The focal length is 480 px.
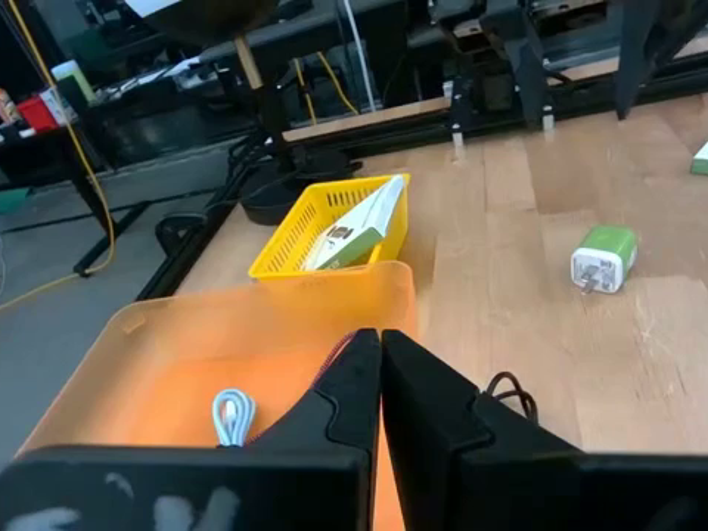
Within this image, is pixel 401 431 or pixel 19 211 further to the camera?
pixel 19 211

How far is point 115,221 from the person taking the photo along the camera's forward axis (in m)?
3.163

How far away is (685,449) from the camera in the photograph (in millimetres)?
254

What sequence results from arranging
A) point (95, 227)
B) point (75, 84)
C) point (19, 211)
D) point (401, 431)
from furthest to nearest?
point (19, 211), point (95, 227), point (75, 84), point (401, 431)

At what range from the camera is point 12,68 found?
3.488 m

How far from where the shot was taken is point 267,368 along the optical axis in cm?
38.4

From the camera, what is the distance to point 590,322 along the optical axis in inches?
13.29

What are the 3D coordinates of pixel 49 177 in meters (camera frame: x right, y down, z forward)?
(-2.840, -0.818, 4.258)

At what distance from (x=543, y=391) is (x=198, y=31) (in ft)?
1.538

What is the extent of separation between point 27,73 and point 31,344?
2.414 m

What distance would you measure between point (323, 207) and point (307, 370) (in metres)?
0.201

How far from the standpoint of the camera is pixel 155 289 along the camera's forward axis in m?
0.513

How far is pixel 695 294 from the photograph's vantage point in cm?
33.3

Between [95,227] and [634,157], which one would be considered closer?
[634,157]

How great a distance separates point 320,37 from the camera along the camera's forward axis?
91.8 cm

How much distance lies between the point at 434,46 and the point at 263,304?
0.702 meters

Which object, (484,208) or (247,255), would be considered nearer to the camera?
(484,208)

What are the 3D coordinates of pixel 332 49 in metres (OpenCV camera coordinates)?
(-0.043, -0.419, 0.928)

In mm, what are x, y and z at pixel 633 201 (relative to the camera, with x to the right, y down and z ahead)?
(245, -56, 434)

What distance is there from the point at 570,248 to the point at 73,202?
4.218 metres

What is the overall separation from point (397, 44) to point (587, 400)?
0.799m

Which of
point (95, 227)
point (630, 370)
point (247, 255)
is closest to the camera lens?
point (630, 370)

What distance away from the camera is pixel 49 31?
10.624 ft
